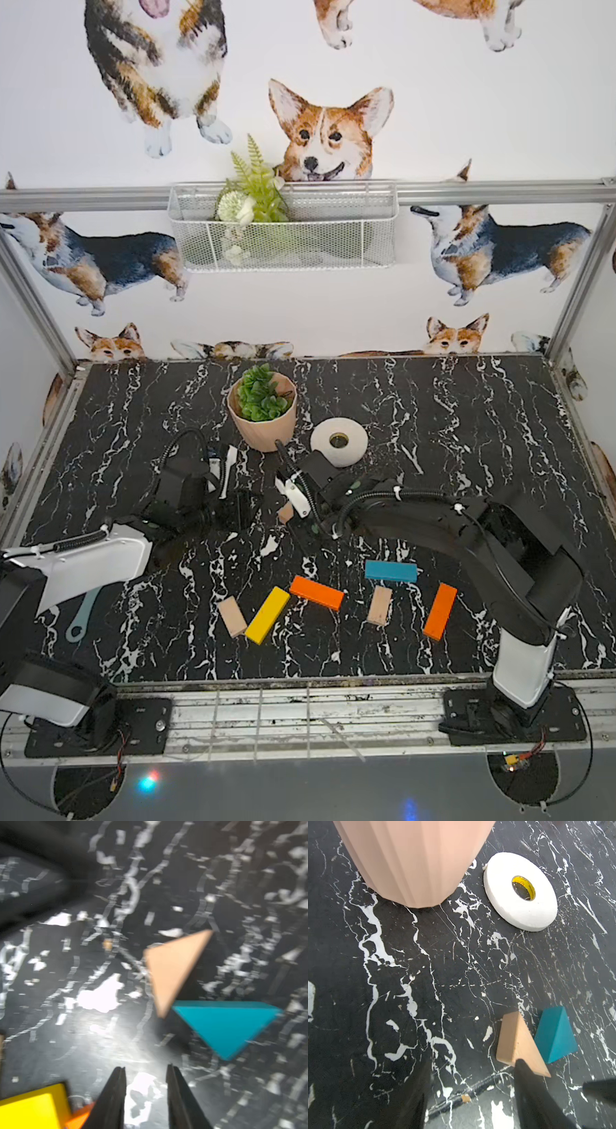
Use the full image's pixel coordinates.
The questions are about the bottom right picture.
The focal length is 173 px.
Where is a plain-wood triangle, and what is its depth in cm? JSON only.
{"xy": [518, 1042], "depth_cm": 14.5}
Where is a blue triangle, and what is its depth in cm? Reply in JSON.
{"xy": [556, 1034], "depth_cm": 15.7}
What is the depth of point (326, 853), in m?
0.167
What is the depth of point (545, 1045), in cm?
15.8
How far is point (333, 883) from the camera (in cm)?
16.0
